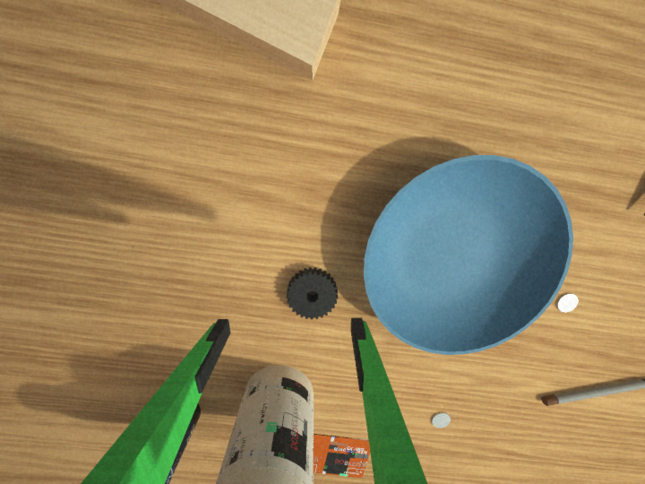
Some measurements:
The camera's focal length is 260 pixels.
Can you see whether the coin at (441, 419) or the gear at (310, 301) is farther from the camera?
=> The coin
What distance is there between the bottle at (272, 431) and the gear at (310, 301)?
=> 9.6cm
What's the range from the camera to the card at (339, 455)?
=> 28.7cm
Guess how far the bowl at (468, 254) is from the lens.
=> 22.7cm
dist the coin at (441, 419) to the bowl at (468, 254)?
=> 18.1cm
Can you tell how far the surface at (438, 214) is from the camera?
=> 21.7cm
